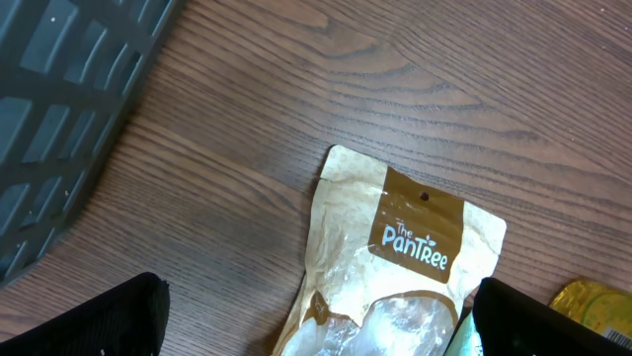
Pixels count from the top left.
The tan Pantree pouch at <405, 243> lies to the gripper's right.
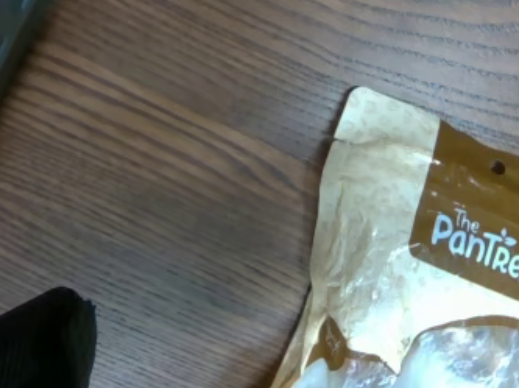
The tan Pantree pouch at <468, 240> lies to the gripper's right.
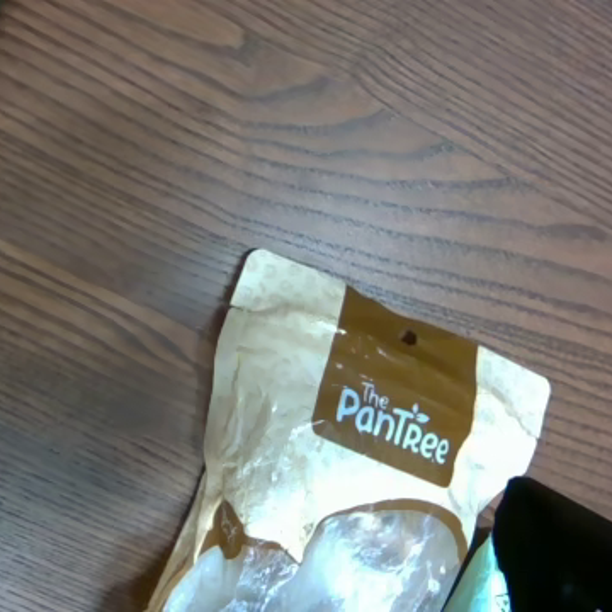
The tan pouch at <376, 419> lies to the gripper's right.
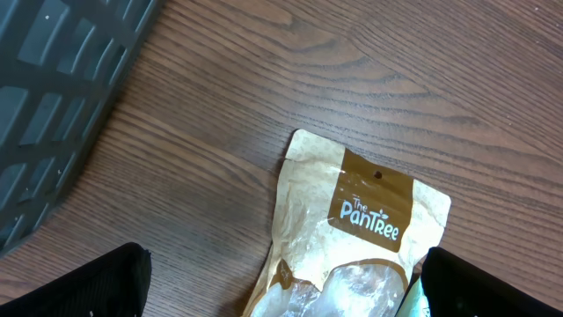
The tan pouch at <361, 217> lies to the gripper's right.
